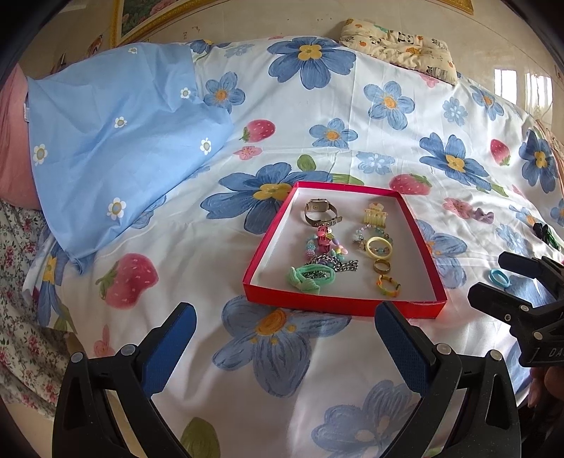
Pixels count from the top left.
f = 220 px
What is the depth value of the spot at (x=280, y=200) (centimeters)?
The depth is 43.2 cm.
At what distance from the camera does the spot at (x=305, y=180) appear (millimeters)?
It's 495 mm away.
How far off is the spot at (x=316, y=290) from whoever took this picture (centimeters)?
About 24.7 cm from the camera.
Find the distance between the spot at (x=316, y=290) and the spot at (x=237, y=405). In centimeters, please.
~15.4 cm
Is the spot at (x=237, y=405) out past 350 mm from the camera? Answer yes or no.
No
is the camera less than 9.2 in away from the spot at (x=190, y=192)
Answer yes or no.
No
